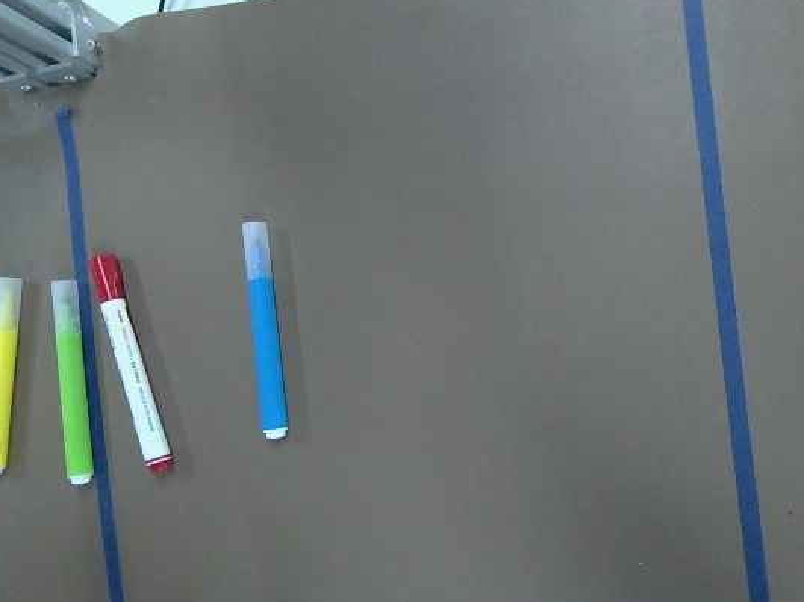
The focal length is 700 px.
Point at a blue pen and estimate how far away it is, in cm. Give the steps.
Location: (274, 422)
Edge pixels: (255, 223), (276, 437)
Span in pixels = √((276 − 255)² + (437 − 223)²) = 215 px
Actual span ≈ 13.2 cm
Depth = focal length × actual span ÷ span in pixels = 700 × 13.2 ÷ 215 = 43.0 cm
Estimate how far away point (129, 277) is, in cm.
45.9
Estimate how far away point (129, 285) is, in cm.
45.9
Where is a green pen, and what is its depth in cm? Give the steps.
Location: (79, 469)
Edge pixels: (64, 280), (81, 483)
Span in pixels = √((81 − 64)² + (483 − 280)²) = 204 px
Actual span ≈ 13.4 cm
Depth = focal length × actual span ÷ span in pixels = 700 × 13.4 ÷ 204 = 46.0 cm
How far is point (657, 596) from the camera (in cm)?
39.1
